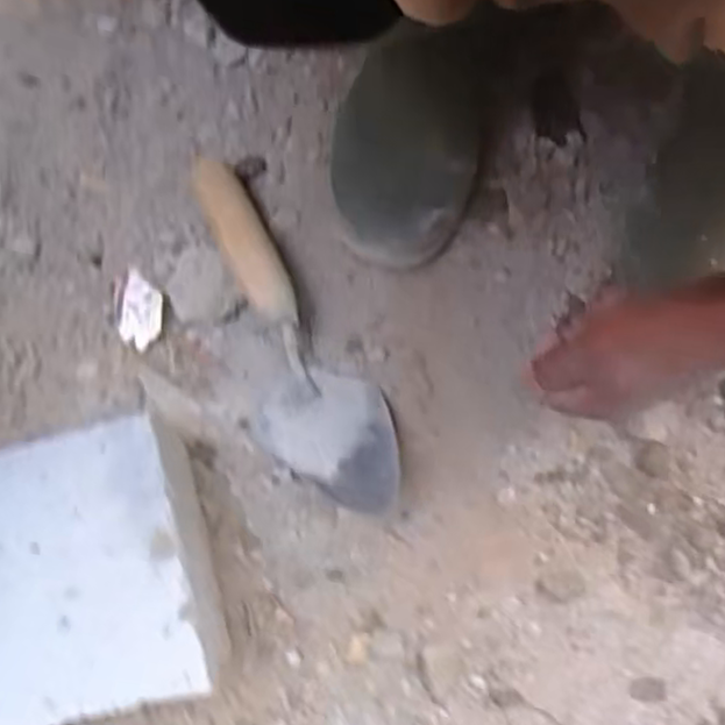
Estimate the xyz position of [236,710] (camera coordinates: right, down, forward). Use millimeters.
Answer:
(-78, 216, 501)

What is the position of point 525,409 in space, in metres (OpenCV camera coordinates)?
(0.112, 0.033, 0.564)

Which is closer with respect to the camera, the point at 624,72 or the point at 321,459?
the point at 321,459

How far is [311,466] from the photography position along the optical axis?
515 mm

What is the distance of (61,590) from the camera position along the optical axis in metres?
0.471

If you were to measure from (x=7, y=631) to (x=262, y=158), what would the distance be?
0.364 m

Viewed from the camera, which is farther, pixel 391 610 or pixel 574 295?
pixel 574 295

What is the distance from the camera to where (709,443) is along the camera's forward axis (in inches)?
21.96

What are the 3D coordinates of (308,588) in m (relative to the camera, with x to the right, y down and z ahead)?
(-0.035, 0.149, 0.536)

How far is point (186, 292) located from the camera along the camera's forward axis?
1.920 ft

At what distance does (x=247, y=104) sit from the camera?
25.27 inches

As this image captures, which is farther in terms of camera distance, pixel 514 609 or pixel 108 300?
pixel 108 300

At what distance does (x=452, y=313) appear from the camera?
0.586 metres

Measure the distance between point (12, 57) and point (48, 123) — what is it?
60 millimetres

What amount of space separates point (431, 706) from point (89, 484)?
9.82 inches

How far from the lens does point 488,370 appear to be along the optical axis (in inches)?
22.62

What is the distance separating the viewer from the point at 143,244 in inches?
24.04

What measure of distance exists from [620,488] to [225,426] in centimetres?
27.1

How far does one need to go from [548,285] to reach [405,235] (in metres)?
0.113

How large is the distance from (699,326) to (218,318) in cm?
32.3

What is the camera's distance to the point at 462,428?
1.863 ft
